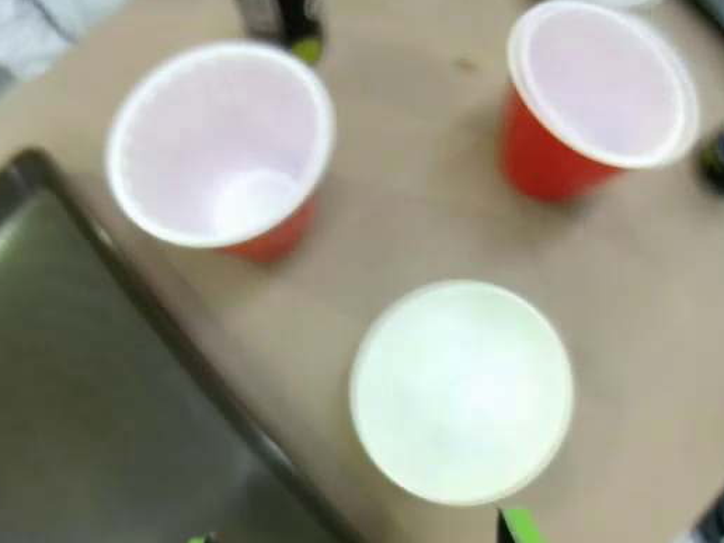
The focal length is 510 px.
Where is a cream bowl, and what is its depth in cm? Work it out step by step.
Pixel: (462, 390)
Opposite edges: (461, 281), (461, 505)
Span in the image = 505 - 281 = 224 px
Physical span ≈ 11.3 cm
Distance = focal length · physical span / span in the image = 510 · 11.3 / 224 = 25.7 cm
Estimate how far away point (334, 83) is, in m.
0.31
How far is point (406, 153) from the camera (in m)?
0.30
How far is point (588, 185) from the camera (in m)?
0.25
